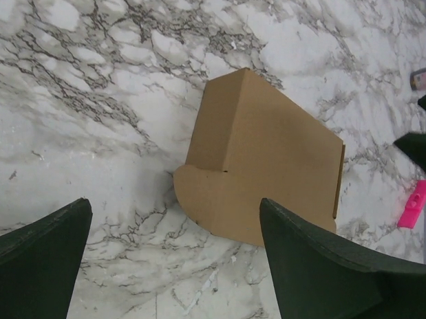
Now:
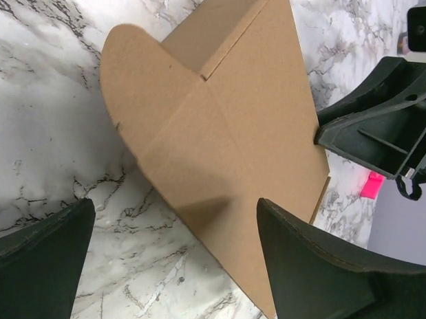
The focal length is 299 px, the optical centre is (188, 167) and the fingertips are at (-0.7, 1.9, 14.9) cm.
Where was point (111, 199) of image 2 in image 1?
[158, 225]
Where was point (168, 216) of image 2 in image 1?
[200, 239]
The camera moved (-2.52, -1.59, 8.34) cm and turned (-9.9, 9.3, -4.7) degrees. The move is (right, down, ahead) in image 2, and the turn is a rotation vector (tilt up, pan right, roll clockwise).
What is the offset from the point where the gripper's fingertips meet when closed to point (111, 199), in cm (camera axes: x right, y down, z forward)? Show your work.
Match in image 1: (158, 225)
Lens distortion: small
Corrected for the turn = (158, 225) rotated by (9.9, -9.3, 4.7) degrees = (106, 169)
Disparity in y = 169 - 199 = -30 px
Pixels from centre = 169 - 167 = 2 px
Depth = (focal length * move down - pixels from centre * move ahead) / disparity = (299 * (-1.59) - 2 * 8.34) / (-30) = (-475.41 - 16.68) / (-30) = -492.09 / (-30) = 16.4 cm
Right of the camera = (x - centre x) * depth / focal length = (111 - 188) * 16.4 / 299 = -4.2 cm
Down from the camera = (y - centre y) * depth / focal length = (199 - 167) * 16.4 / 299 = 1.8 cm
Offset = (right, down, depth) - fingertips = (-4.2, 1.8, 16.4) - (-0.7, 1.9, 14.9) = (-3.5, -0.1, 1.5) cm
Between the fingers? maybe
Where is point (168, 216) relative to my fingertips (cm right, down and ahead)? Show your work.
Match in image 1: (200, 239)
Lens distortion: small
Corrected for the turn = (200, 239) rotated by (9.9, -9.3, 4.7) degrees = (148, 185)
Disparity in y = 185 - 216 = -31 px
Pixels from centre = 185 - 167 = 18 px
Depth = (focal length * move down - pixels from centre * move ahead) / disparity = (299 * (-1.59) - 18 * 8.34) / (-31) = (-475.41 - 150.12) / (-31) = -625.53 / (-31) = 20.2 cm
Right of the camera = (x - centre x) * depth / focal length = (168 - 188) * 20.2 / 299 = -1.4 cm
Down from the camera = (y - centre y) * depth / focal length = (216 - 167) * 20.2 / 299 = 3.3 cm
Offset = (right, down, depth) - fingertips = (-1.4, 3.3, 20.2) - (-0.7, 1.9, 14.9) = (-0.7, 1.4, 5.3) cm
Between the fingers? no
